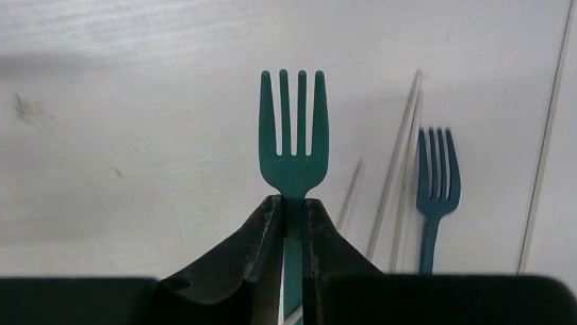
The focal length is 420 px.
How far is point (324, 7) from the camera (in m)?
0.205
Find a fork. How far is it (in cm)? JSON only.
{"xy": [438, 197], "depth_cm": 22.0}
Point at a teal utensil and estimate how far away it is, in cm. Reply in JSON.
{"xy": [294, 174], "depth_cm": 13.6}
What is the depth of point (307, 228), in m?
0.114
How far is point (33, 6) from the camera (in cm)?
19.7
